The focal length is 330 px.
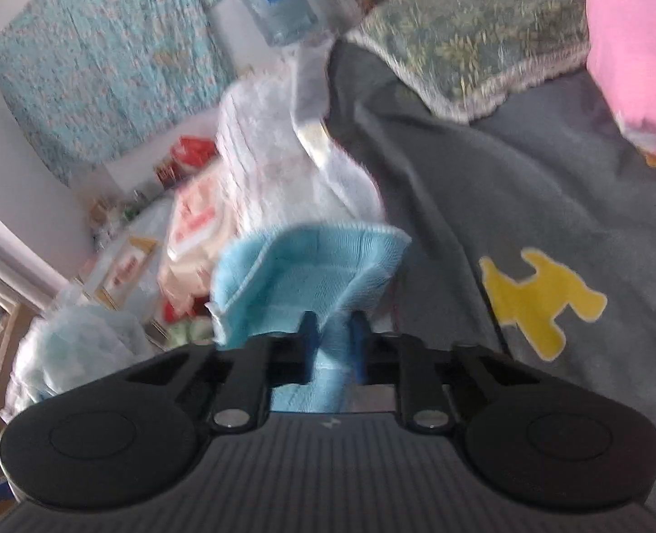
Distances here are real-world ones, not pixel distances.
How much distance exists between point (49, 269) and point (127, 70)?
3.575ft

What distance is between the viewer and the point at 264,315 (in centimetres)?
15.1

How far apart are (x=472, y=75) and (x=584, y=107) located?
0.117 m

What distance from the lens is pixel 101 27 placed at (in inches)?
42.27

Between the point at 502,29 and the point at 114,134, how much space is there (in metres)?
1.879

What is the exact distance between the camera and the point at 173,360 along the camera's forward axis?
0.258 ft

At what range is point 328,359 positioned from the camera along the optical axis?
127 mm

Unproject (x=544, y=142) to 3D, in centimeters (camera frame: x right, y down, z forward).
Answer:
(17.1, -9.5, 21.6)

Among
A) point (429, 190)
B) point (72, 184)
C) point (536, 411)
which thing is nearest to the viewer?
point (536, 411)

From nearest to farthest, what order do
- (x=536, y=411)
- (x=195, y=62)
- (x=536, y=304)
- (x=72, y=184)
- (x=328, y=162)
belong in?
(x=536, y=411) < (x=536, y=304) < (x=328, y=162) < (x=195, y=62) < (x=72, y=184)

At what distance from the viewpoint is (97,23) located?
1.046 m

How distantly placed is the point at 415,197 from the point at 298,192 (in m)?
0.095

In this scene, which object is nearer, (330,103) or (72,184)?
(330,103)

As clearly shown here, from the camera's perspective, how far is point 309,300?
14.9 centimetres

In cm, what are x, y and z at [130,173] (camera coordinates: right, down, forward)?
(-114.5, -51.5, 167.9)

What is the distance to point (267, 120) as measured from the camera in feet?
1.149

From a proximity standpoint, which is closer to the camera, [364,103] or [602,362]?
[602,362]

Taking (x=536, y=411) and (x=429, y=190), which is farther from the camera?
(x=429, y=190)

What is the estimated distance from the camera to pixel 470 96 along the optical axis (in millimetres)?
273

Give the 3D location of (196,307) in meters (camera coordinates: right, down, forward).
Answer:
(-0.126, 0.041, 0.310)

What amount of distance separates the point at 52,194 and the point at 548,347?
2.213m

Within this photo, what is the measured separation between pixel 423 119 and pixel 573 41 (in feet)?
0.753

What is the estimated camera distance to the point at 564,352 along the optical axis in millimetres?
133
